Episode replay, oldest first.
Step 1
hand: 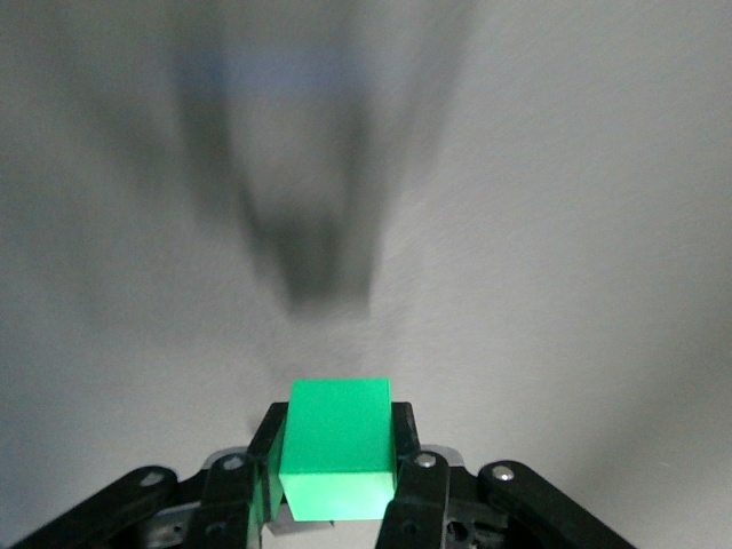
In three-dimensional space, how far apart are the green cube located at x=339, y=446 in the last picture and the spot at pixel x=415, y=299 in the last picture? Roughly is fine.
About 75 mm.
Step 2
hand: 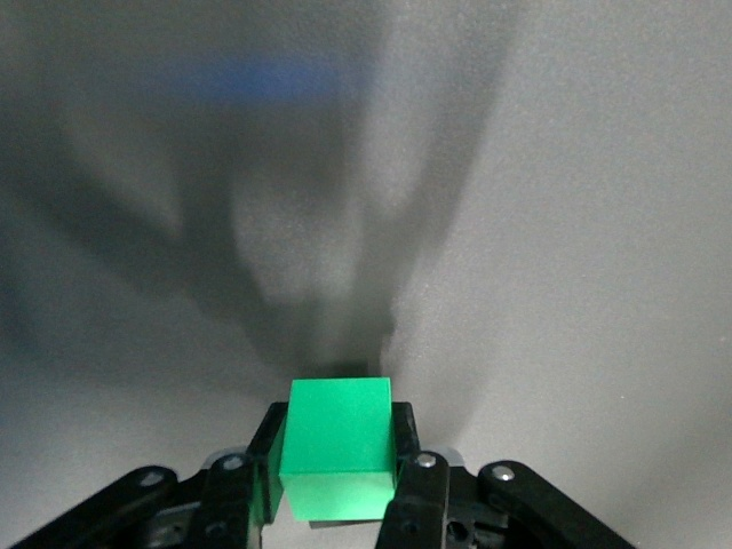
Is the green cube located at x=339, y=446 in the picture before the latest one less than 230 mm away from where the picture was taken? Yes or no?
Yes.
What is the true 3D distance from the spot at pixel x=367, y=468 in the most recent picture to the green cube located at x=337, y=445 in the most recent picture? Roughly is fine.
About 11 mm.
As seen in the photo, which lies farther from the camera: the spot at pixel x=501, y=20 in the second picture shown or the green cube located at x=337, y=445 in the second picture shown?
The green cube located at x=337, y=445 in the second picture shown.
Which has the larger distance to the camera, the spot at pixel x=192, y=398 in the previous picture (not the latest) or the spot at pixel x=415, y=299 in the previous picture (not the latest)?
The spot at pixel x=192, y=398 in the previous picture (not the latest).
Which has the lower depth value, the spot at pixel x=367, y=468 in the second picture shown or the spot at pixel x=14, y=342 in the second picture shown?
The spot at pixel x=367, y=468 in the second picture shown.
